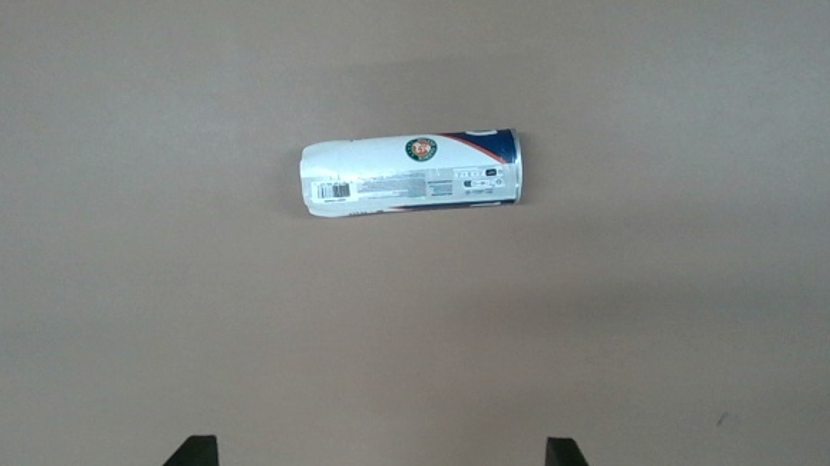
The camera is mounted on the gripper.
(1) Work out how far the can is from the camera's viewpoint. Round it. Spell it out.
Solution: Twenty-one inches.
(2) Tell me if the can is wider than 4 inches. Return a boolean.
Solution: False
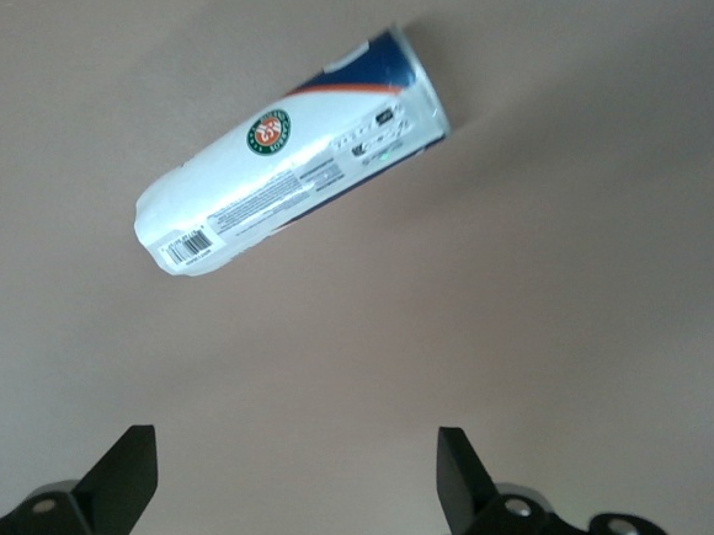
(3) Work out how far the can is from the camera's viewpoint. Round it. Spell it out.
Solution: Ten inches.
